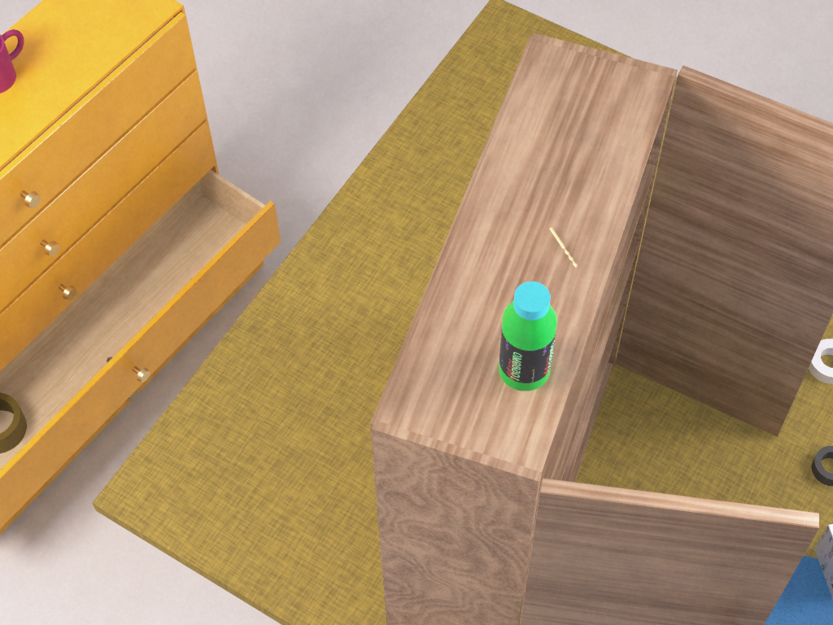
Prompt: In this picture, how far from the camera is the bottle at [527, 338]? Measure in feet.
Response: approximately 4.0ft

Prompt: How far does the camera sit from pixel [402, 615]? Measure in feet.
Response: approximately 5.5ft

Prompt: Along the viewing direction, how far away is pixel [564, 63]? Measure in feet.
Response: approximately 4.9ft

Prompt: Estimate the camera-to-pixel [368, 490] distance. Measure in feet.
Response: approximately 6.3ft

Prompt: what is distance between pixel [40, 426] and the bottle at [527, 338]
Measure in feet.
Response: approximately 5.4ft

